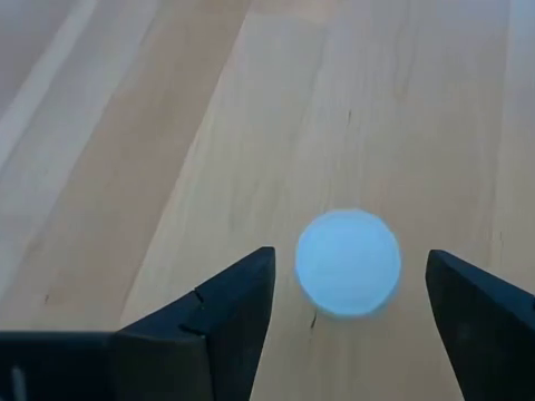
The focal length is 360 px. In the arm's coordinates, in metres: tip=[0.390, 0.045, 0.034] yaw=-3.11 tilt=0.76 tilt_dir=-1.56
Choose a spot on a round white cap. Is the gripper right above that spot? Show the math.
Round white cap: pixel (348, 264)
Where the gripper would land: (353, 266)
Offset right in the image ≈ -0.004 m
Offset up in the image ≈ -0.005 m
Image right, in the arm's axes = (cos(yaw), sin(yaw)) = (cos(-3.11), sin(-3.11)) = (-1.000, -0.032)
Image up, in the arm's axes = (-sin(yaw), cos(yaw)) = (0.032, -1.000)
Move = offset right * image right + offset up * image up = -0.004 * (-1.000, -0.032) + (-0.005) * (0.032, -1.000) = (0.004, 0.005) m
Goal = tip + move = (0.390, 0.045) + (0.004, 0.005) = (0.394, 0.050) m
Length of the move = sqrt(0.004^2 + 0.005^2) = 0.006 m
Lined up (within 0.02 m)? 0.006 < 0.02, so yes
